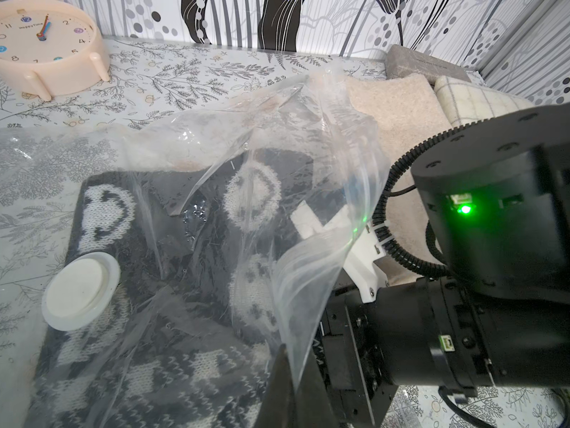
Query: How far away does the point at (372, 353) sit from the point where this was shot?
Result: That's 5.7 in.
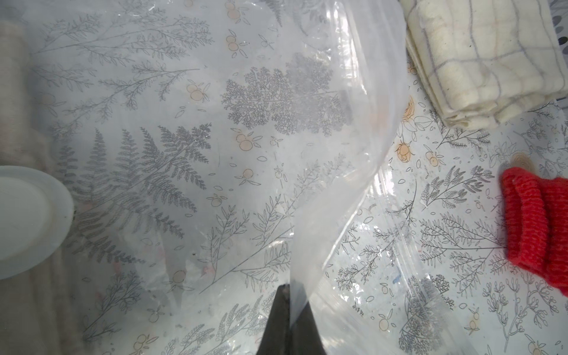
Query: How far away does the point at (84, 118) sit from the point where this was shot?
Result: That's 6.0 in.
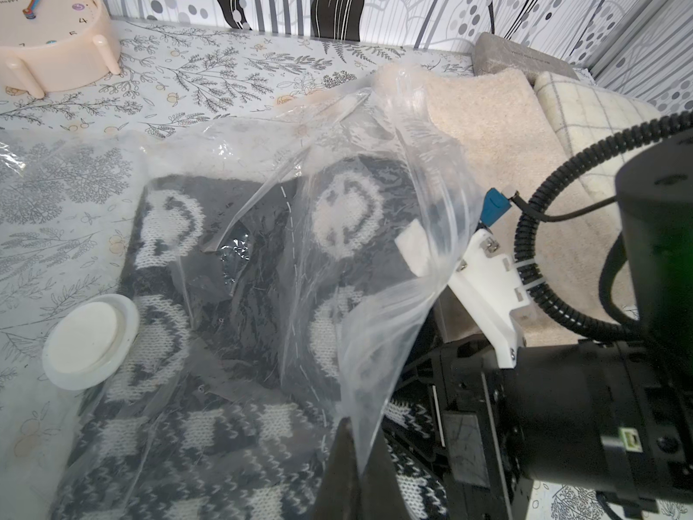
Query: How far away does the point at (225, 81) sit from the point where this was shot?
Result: That's 13.4 in.
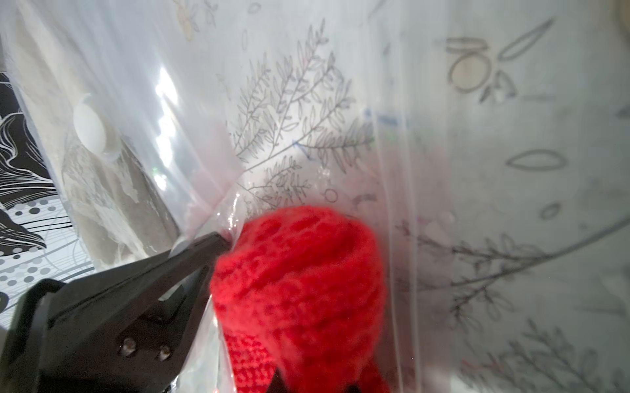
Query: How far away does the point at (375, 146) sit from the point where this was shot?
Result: That's 2.8 in.
